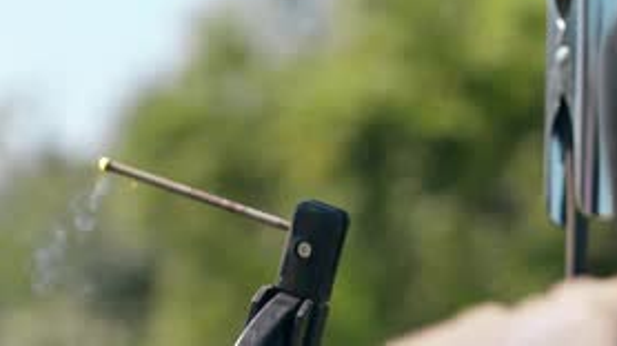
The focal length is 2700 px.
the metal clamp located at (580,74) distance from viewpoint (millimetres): 1374
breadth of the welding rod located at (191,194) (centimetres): 0.4
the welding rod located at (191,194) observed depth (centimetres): 120.7
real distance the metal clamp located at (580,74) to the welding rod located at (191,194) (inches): 10.2
